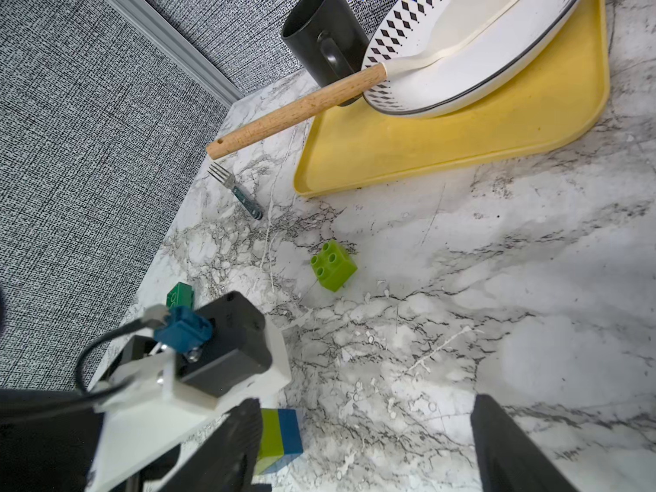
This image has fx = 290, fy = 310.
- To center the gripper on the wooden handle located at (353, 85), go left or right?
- Left.
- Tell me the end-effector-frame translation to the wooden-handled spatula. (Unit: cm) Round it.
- Right by 10 cm / up by 15 cm / forward by 29 cm.
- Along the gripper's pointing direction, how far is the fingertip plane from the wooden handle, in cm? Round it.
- 26 cm.
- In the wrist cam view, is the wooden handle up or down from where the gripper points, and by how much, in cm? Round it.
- Up by 10 cm.
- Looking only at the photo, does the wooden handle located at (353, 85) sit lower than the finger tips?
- No.
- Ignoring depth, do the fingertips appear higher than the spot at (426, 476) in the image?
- Yes.
